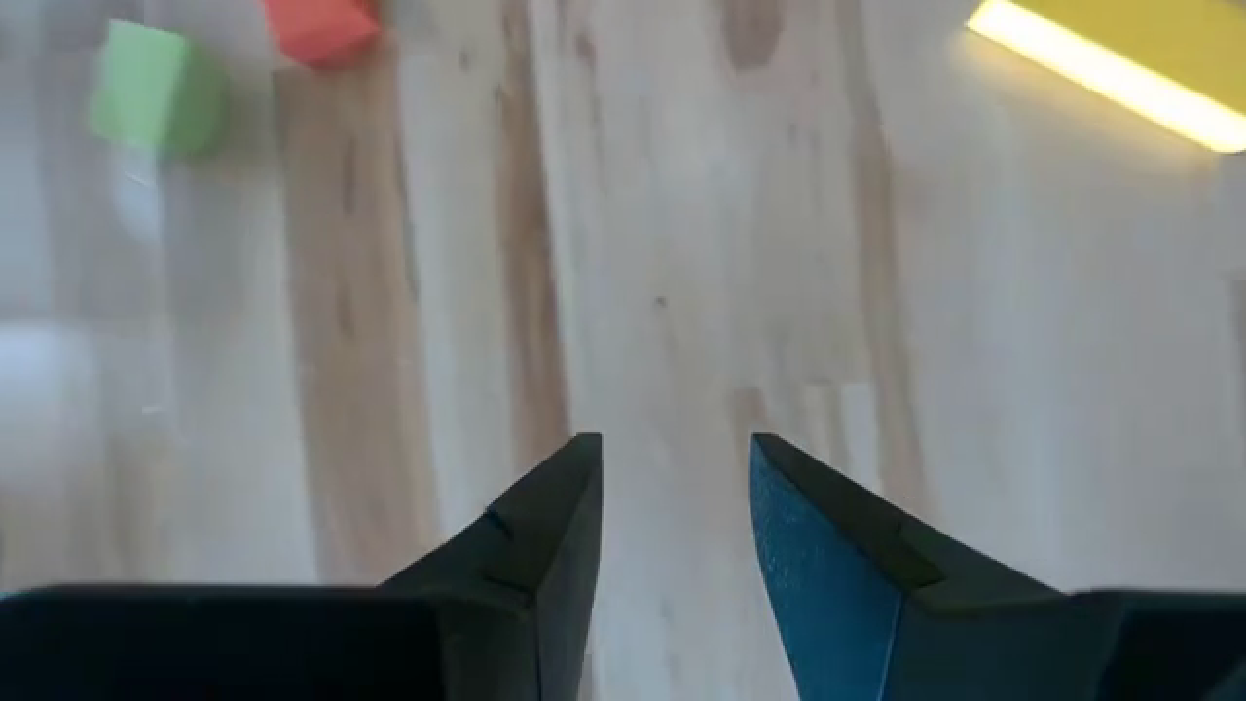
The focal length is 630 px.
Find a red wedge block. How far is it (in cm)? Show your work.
Pixel: (326, 30)
Edges: (271, 34), (378, 34)
Apparent span = 378 - 271 = 107 px
Real span ≈ 3.1 cm
Distance from the camera = focal length * real span / apparent span = 630 * 3.1 / 107 = 18.3 cm
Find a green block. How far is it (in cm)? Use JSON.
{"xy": [158, 104], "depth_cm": 19.0}
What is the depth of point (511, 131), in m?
0.194
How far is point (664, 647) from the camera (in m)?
0.190
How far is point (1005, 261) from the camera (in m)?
0.176
